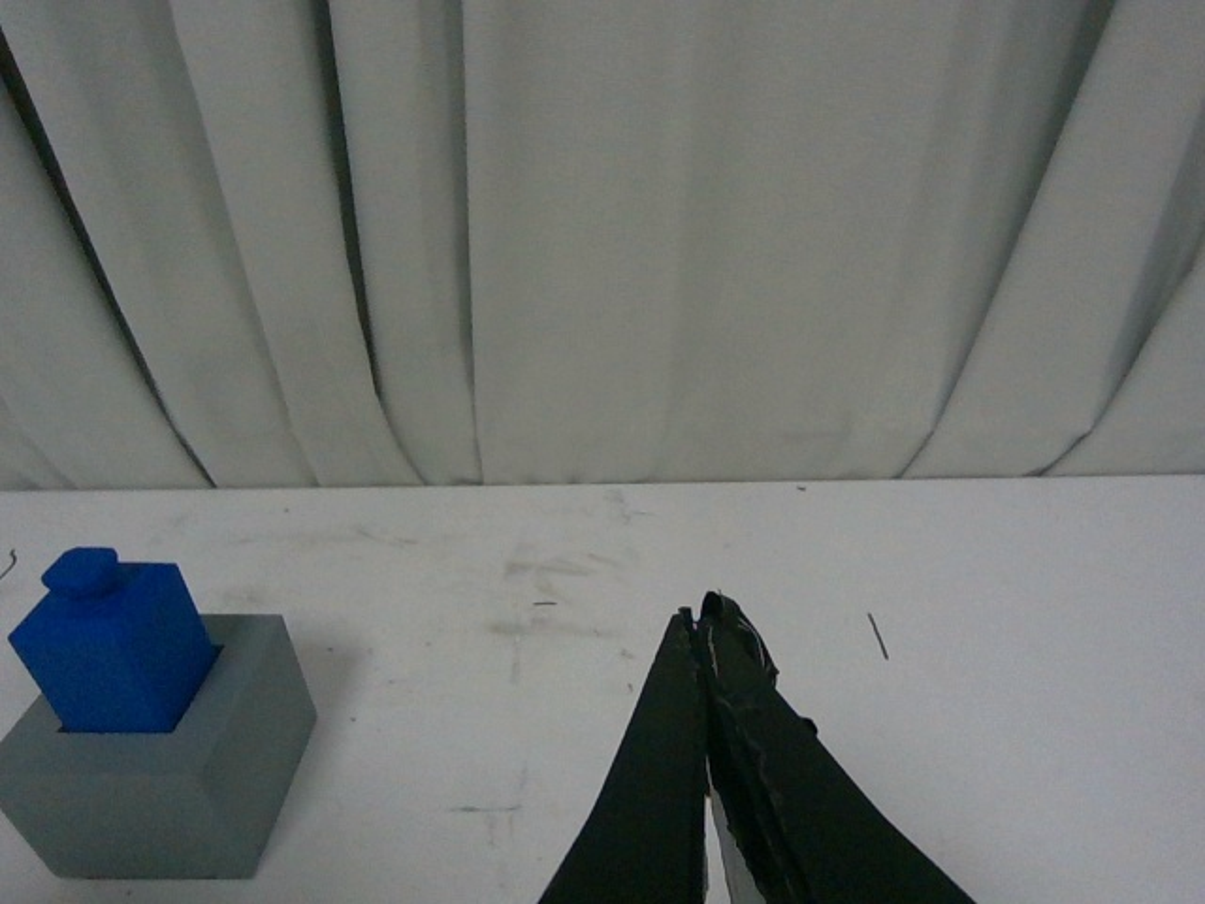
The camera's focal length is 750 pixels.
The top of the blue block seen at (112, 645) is one hundred fifty-six millimetres above the work surface.
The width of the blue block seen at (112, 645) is seventy-one millimetres.
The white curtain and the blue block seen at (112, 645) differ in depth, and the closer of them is the blue block.
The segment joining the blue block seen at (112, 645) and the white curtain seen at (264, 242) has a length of two hundred sixty-one millimetres.
